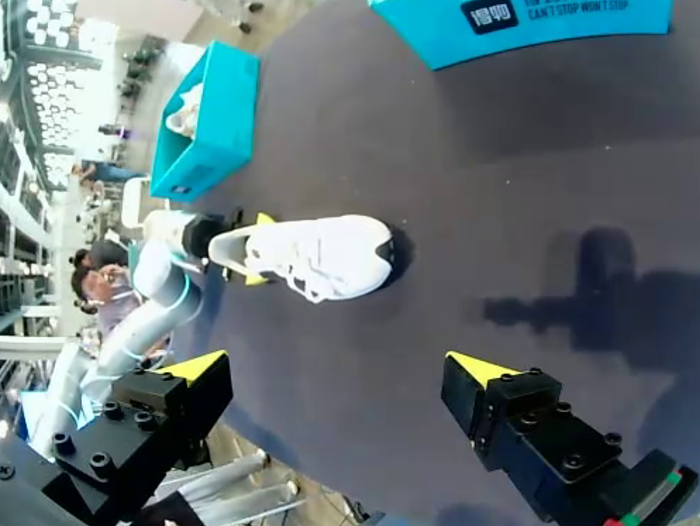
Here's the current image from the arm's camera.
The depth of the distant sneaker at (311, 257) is 349mm.
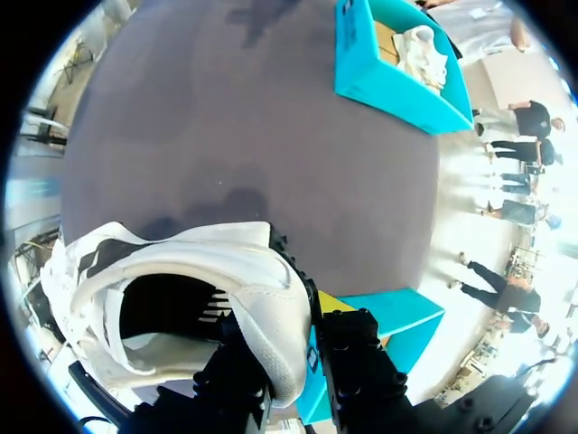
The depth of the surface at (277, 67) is 264mm.
